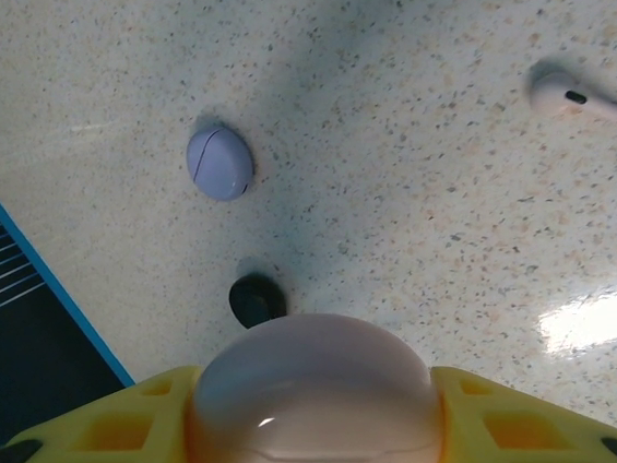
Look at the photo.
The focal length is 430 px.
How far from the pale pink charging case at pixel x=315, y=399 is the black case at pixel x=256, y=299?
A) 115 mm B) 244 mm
B) 244 mm
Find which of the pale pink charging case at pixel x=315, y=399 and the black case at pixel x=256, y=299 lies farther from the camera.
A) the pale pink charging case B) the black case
B) the black case
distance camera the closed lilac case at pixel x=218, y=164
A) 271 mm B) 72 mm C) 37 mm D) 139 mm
A) 271 mm
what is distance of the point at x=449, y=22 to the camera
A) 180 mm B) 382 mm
A) 180 mm
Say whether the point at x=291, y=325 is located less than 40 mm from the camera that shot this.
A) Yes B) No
B) No
